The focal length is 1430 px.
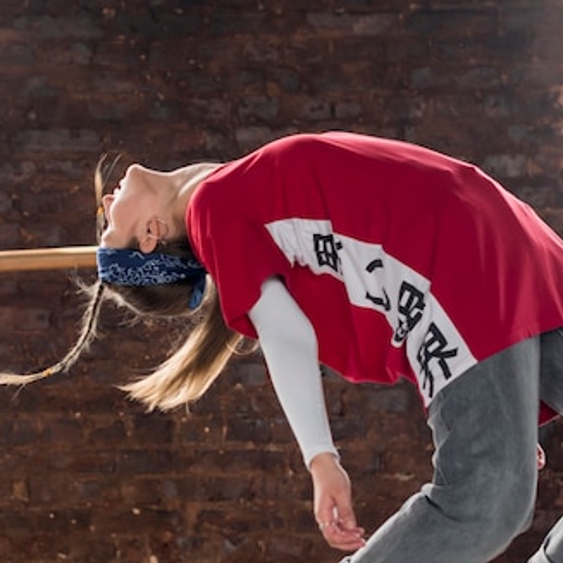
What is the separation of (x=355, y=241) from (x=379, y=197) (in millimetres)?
70

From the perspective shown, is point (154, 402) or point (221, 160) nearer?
point (154, 402)

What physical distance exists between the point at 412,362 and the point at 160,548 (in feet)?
5.86

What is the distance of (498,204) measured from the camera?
79.3 inches

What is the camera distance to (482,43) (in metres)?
3.70

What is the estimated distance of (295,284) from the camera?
6.70ft

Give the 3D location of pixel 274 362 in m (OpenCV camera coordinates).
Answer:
(-0.01, 0.11, 1.96)

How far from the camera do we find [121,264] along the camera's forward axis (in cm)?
213

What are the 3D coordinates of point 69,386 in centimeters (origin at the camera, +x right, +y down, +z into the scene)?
(-54, 27, 368)

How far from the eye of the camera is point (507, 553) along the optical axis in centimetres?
353

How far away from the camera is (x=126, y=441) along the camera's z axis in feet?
12.0

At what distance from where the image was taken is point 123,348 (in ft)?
12.1

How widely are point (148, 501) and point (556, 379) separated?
181 cm

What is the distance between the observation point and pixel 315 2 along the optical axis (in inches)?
147

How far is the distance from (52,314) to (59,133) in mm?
467

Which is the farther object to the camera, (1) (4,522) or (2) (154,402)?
(1) (4,522)

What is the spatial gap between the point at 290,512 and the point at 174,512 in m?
0.29

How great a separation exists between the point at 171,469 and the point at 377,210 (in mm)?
1795

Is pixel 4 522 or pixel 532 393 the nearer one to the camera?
pixel 532 393

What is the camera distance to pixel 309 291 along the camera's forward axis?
2.05 m

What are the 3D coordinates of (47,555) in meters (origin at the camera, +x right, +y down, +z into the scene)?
(-0.59, 0.69, 3.62)
